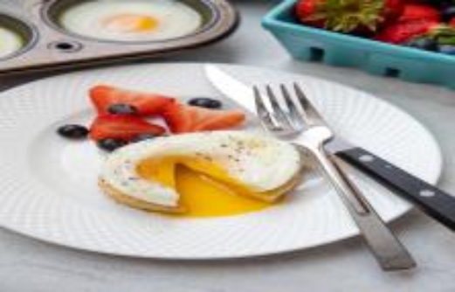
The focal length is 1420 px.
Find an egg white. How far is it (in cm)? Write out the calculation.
Location: (213, 145)
Opposite edges: (101, 171), (299, 156)
Apparent span = sqrt((299 - 101)^2 + (171 - 156)^2) = 199 px
Real span: about 8.3 cm
Depth = focal length * real span / apparent span = 1420 * 8.3 / 199 = 59.2 cm
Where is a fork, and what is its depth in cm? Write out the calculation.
Location: (314, 142)
Opposite edges: (267, 85), (405, 268)
Apparent span = sqrt((405 - 267)^2 + (268 - 85)^2) = 229 px
Real span: about 9.9 cm
Depth = focal length * real span / apparent span = 1420 * 9.9 / 229 = 61.4 cm
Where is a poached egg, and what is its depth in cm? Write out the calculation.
Location: (203, 173)
Opposite edges: (99, 177), (300, 168)
Apparent span = sqrt((300 - 99)^2 + (177 - 168)^2) = 201 px
Real span: about 8.4 cm
Depth = focal length * real span / apparent span = 1420 * 8.4 / 201 = 59.3 cm
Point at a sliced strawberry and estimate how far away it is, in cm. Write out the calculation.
Location: (127, 98)
Opposite edges: (89, 94), (173, 101)
Apparent span = sqrt((173 - 89)^2 + (101 - 94)^2) = 84 px
Real span: about 3.9 cm
Depth = focal length * real span / apparent span = 1420 * 3.9 / 84 = 65.9 cm
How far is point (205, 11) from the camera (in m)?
0.782
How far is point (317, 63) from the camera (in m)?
0.747
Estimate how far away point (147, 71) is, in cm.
69.6
